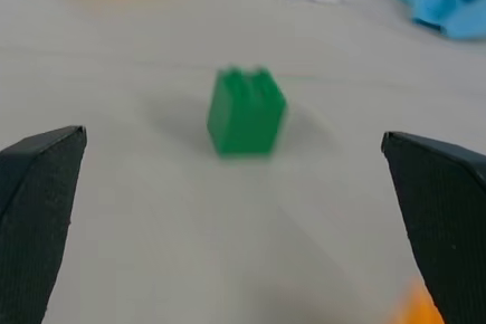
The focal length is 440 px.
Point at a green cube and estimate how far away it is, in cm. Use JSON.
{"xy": [246, 111], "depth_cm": 21.9}
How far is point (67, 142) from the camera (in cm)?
9.1
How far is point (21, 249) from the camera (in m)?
0.07
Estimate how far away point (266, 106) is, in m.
0.22
